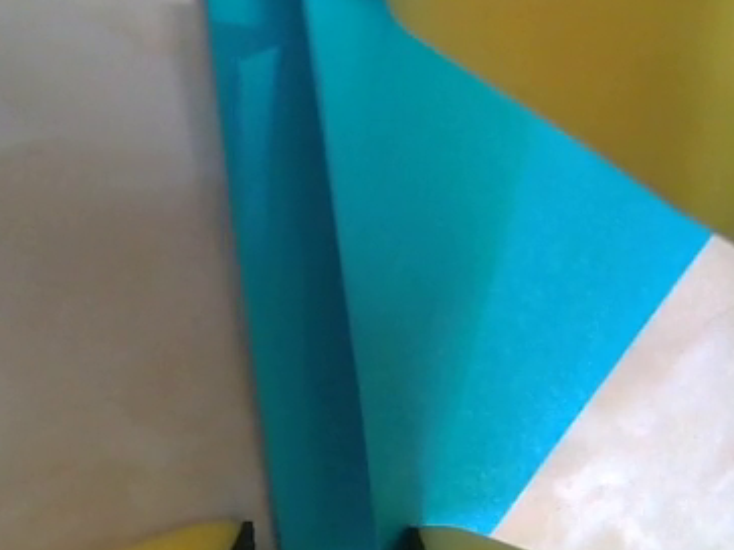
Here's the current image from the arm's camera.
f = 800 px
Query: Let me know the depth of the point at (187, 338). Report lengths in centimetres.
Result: 8.3 cm
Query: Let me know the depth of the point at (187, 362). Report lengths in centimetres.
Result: 8.3 cm
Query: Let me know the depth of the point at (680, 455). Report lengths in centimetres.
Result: 12.4 cm
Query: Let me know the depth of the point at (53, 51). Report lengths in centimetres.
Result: 6.9 cm
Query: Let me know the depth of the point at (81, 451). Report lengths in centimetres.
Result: 8.1 cm
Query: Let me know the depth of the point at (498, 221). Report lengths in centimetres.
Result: 9.4 cm
